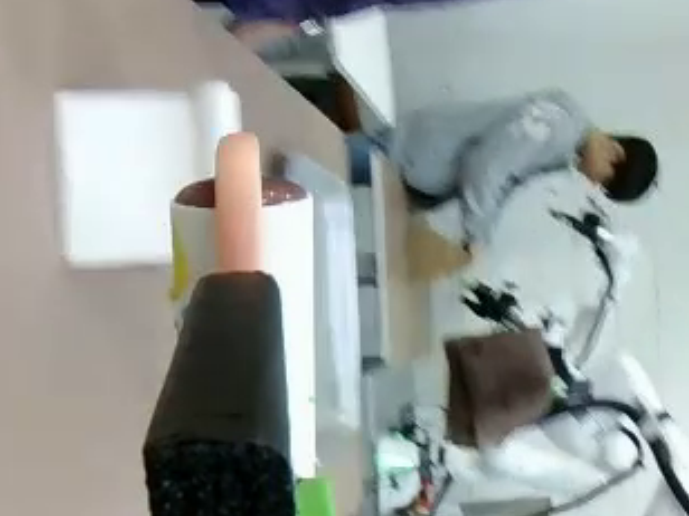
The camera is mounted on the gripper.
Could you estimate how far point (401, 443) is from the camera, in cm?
~234.1 centimeters

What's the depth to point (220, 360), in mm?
~124 millimeters

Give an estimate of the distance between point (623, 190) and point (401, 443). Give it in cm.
~112.5 centimeters

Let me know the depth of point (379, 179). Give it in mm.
~2376 millimeters

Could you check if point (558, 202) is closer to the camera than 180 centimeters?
no

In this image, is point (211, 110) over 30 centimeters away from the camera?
yes

